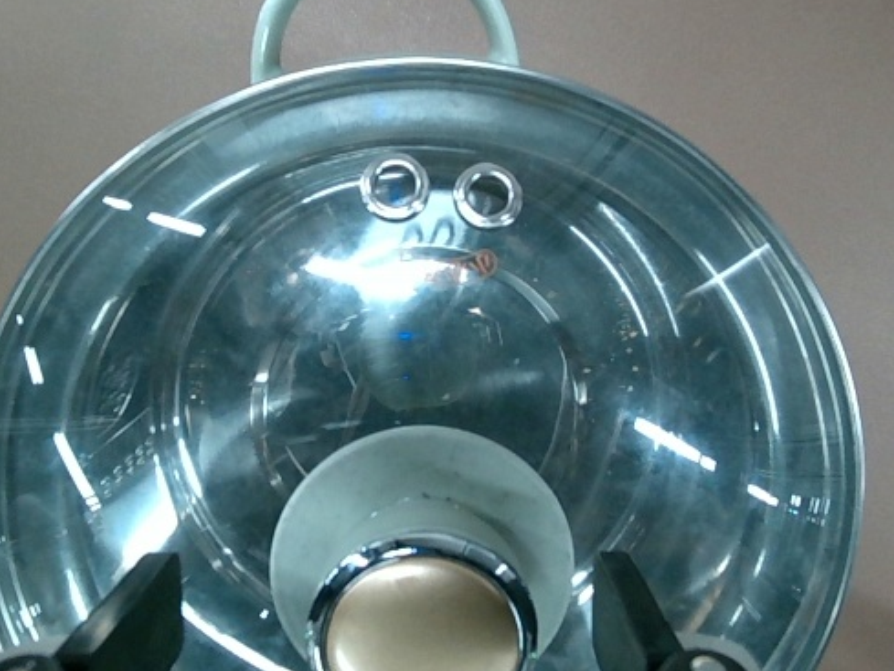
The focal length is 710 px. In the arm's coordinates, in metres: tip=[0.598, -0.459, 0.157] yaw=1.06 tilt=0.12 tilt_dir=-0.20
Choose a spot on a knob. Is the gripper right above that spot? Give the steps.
Knob: pixel (415, 640)
Where the gripper would land: (389, 568)
Error right in the image ~ 0.006 m
Error up in the image ~ 0.003 m
Image right, in the arm's axes = (cos(yaw), sin(yaw)) = (cos(1.06), sin(1.06)) = (0.489, 0.872)
Image up, in the arm's axes = (-sin(yaw), cos(yaw)) = (-0.872, 0.489)
Move = error right * image right + error up * image up = 0.006 * (0.489, 0.872) + 0.003 * (-0.872, 0.489) = (0.000, 0.007) m
New position = tip + move = (0.598, -0.459) + (0.000, 0.007) = (0.598, -0.452) m
Length of the move = sqrt(0.000**2 + 0.007**2) = 0.007 m
Lined up (within 0.02 m)? 0.007 < 0.02, so yes
